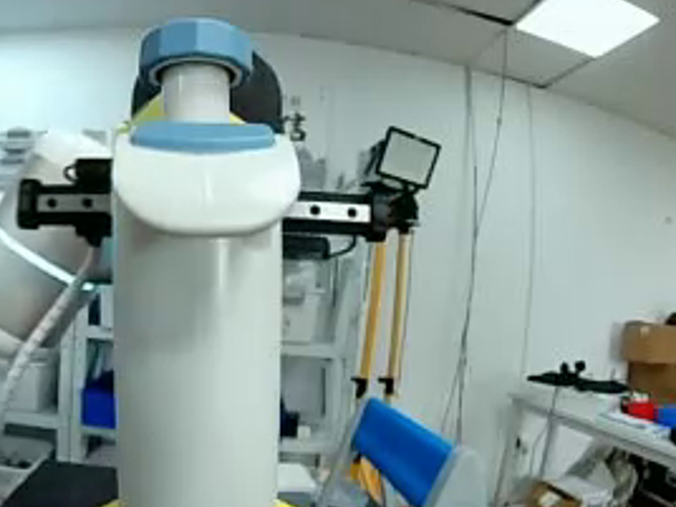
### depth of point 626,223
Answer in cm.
Roughly 338.5 cm.

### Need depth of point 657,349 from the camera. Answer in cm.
Roughly 293.8 cm.

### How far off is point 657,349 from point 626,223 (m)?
Roughly 0.899 m.

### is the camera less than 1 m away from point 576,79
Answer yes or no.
No.

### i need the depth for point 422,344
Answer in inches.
Roughly 114.3 in.

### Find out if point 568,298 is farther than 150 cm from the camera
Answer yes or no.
Yes.

